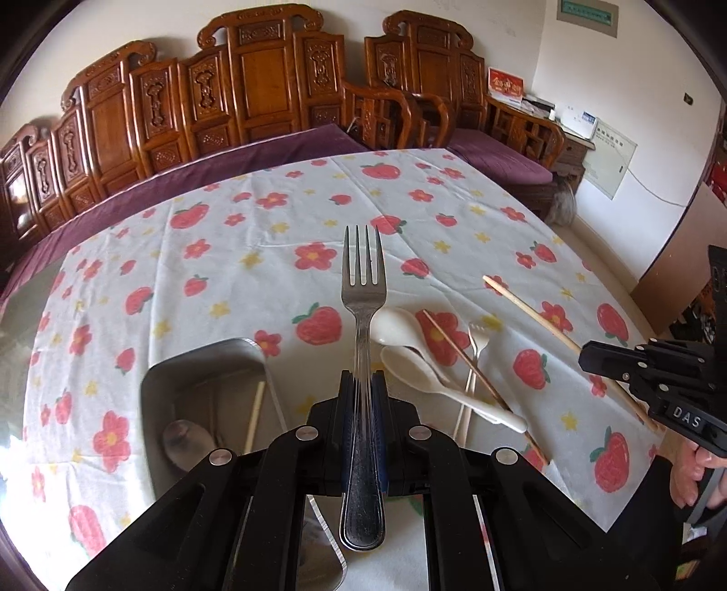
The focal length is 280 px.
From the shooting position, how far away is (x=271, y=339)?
0.277 meters

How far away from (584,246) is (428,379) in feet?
5.822

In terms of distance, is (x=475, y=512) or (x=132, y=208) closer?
(x=475, y=512)

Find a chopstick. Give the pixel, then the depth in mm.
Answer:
(255, 416), 223 mm

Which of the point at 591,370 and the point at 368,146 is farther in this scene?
the point at 368,146

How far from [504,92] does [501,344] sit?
5.526 ft

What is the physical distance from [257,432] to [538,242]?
0.500 metres

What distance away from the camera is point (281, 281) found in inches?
12.86

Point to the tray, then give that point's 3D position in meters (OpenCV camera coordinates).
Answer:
(200, 359), at (-0.141, 0.044, 0.211)

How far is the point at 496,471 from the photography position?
61mm

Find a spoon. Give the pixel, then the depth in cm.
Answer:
(186, 439), 17.8 cm

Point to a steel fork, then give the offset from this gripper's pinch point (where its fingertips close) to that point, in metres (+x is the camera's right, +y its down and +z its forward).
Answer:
[364, 291], offset (0.001, -0.044, 0.018)

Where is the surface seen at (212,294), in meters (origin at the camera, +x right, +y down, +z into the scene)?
(-0.186, -0.019, 0.310)

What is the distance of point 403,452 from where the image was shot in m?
0.075

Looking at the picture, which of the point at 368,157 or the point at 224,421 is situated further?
the point at 368,157

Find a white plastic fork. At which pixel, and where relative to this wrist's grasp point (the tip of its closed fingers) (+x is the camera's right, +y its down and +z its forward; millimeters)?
[477, 346], offset (115, 2, 131)

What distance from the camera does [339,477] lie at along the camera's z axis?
0.066m

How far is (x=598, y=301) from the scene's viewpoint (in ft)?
1.112

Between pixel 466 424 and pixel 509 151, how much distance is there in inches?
49.45

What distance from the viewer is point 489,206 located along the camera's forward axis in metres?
0.468

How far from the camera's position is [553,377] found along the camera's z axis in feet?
0.853

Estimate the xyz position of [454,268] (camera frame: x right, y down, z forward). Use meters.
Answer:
(0.121, -0.055, 0.355)
